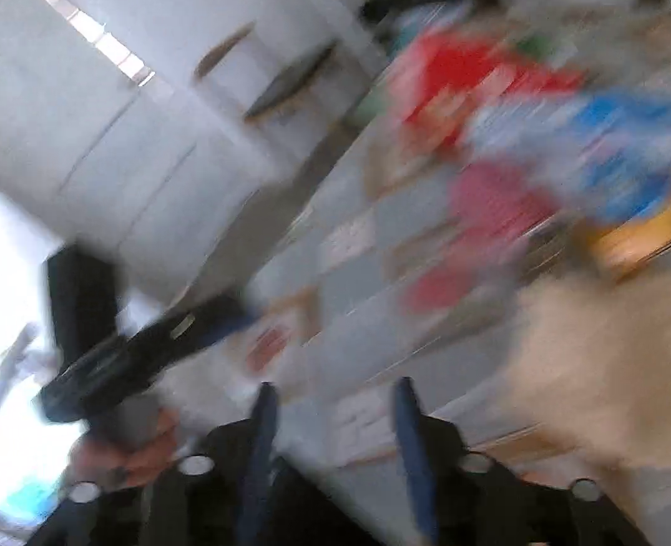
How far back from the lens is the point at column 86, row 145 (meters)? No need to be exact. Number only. 1.42
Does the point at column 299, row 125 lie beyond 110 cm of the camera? Yes
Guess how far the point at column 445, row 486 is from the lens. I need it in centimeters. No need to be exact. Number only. 7
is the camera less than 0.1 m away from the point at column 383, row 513 No
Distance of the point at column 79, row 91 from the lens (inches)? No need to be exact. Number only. 52
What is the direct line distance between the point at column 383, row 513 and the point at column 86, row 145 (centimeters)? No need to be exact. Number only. 184
